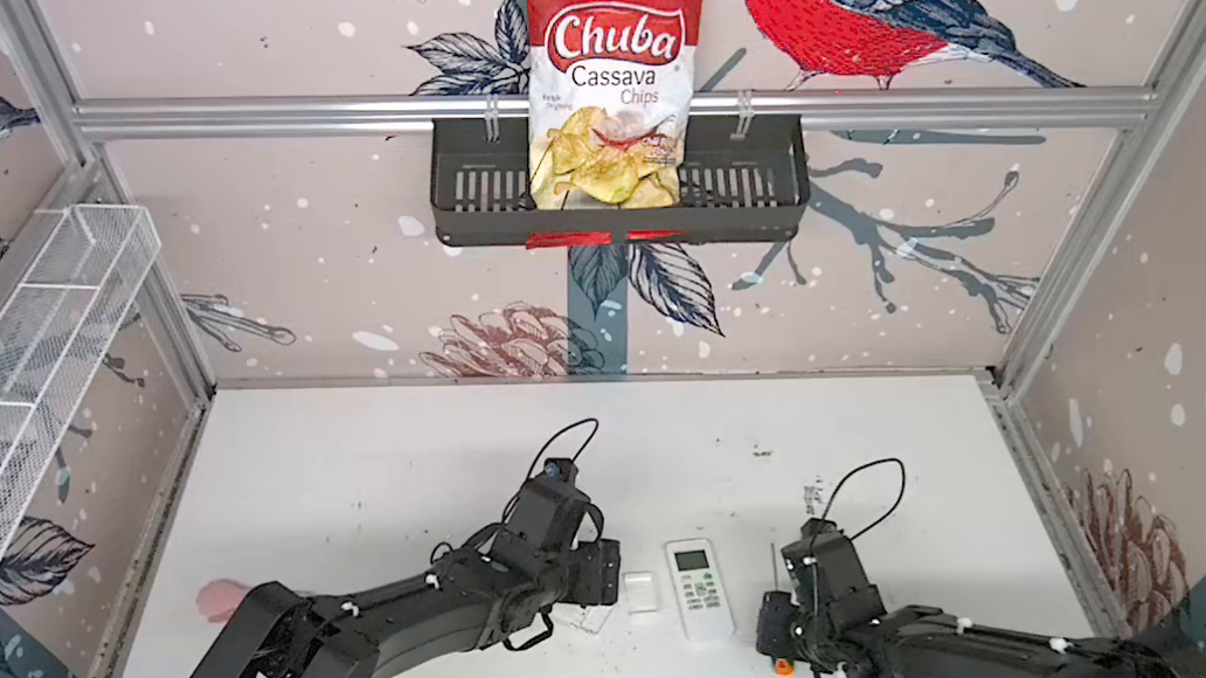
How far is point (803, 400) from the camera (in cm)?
128.7
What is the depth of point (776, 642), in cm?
86.8
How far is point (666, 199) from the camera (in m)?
0.913
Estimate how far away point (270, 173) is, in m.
1.035
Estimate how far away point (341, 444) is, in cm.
119.2
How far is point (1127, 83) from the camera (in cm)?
93.5
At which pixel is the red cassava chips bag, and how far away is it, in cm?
(612, 45), 84.2 cm
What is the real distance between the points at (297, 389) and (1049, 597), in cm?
104.6
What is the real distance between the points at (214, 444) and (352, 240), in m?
0.359
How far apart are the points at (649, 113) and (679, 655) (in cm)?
58.4
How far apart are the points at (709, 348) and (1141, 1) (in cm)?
61.9
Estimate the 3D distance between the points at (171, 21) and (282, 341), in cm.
44.5
